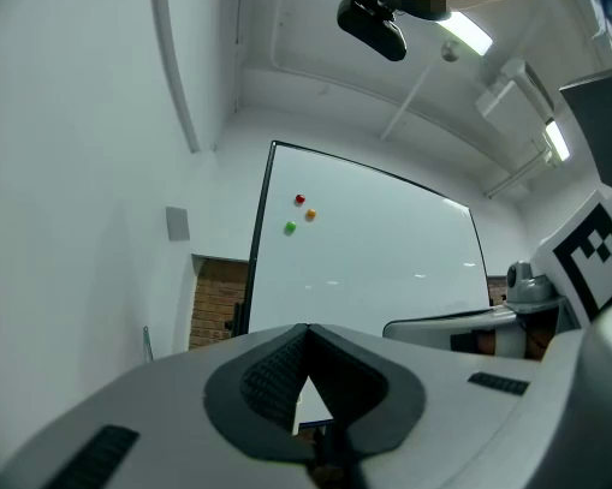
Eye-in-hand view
Q1. Which of the surface at x=236, y=227 and the surface at x=287, y=206 is at the front, depth-wise?
A1. surface at x=287, y=206

Q2. Depth difference? the surface at x=274, y=78 vs. the surface at x=406, y=292. I need it in centimetres.
A2. 81.4

Q3. Does the camera see the surface at x=391, y=180 at a greater distance than the surface at x=435, y=124? Answer yes or no.
A3. No

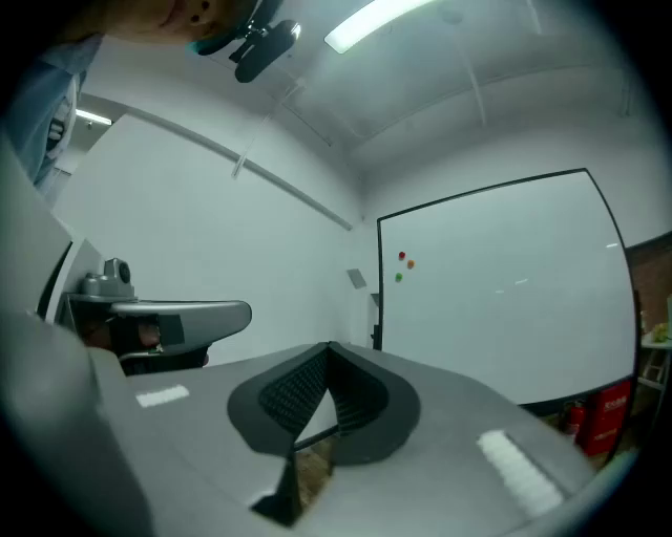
Q4. Which of the surface at x=350, y=342 and the surface at x=289, y=230 is at the front, depth-wise?
A4. surface at x=289, y=230

Q5. Does the camera see the surface at x=324, y=284 at a greater distance than the surface at x=278, y=262? Answer yes or no.
A5. Yes

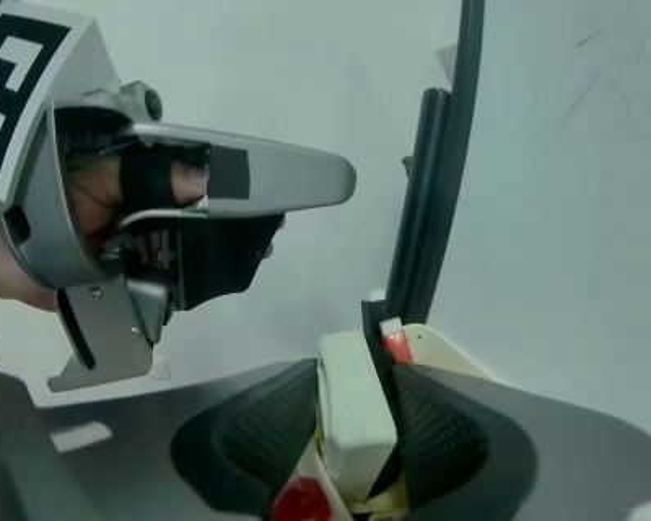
Q6. Which of the surface at x=236, y=127 and the surface at x=479, y=196 is at the front, depth-wise?
A6. surface at x=479, y=196

Q7. Does the camera see the surface at x=563, y=214 at a greater distance than the surface at x=277, y=308? Answer yes or no.
A7. No

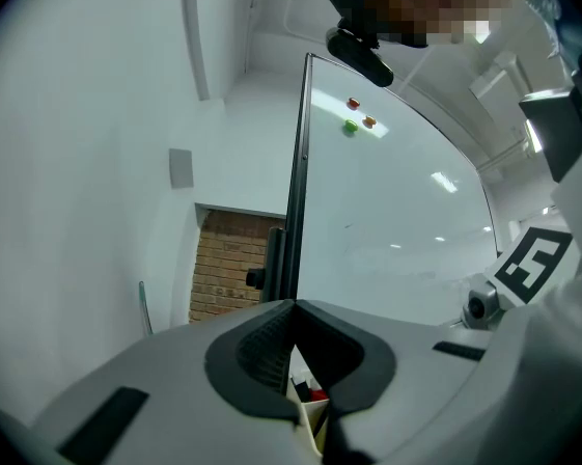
Q8. Which of the surface at x=250, y=84 and the surface at x=360, y=91 is at the front, depth-wise?
A8. surface at x=360, y=91

Q9. Does the camera see the surface at x=232, y=98 at a greater distance than the surface at x=412, y=110? Answer yes or no.
A9. Yes

